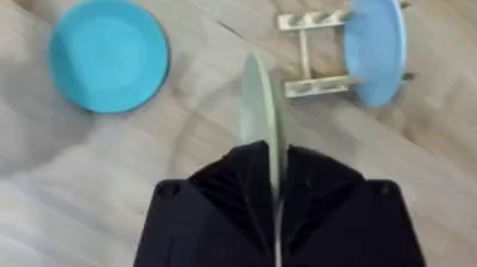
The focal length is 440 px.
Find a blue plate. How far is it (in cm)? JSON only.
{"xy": [107, 49], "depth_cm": 43.3}
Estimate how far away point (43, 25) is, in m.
0.430
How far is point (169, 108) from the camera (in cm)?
44.7
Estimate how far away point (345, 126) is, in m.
0.465
